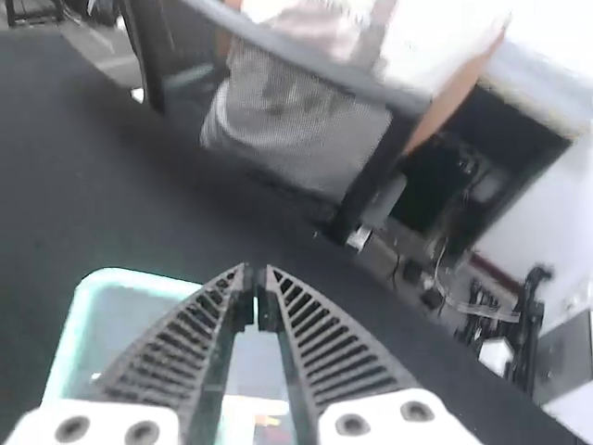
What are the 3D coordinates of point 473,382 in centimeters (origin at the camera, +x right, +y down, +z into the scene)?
(18.7, 16.9, 43.2)

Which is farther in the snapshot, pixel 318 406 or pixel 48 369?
pixel 48 369

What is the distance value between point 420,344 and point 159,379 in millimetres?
407

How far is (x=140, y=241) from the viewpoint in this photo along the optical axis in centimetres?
42.6

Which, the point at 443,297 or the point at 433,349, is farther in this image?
the point at 443,297

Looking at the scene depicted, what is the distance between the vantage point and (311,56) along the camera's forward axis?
43.2cm

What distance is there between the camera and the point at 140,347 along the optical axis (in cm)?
9.6

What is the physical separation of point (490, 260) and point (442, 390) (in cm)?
136.4

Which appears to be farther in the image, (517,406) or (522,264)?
(522,264)

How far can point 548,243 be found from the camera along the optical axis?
1.503 metres

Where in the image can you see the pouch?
[103, 314]

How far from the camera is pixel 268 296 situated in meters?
0.122

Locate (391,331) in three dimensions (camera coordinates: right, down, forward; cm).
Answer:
(10.6, 12.0, 44.4)

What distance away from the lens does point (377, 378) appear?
8.8 centimetres

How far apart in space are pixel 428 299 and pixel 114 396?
1429 millimetres

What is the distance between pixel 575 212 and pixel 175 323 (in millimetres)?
1629

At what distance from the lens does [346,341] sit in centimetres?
9.9

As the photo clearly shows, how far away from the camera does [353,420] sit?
0.258 ft
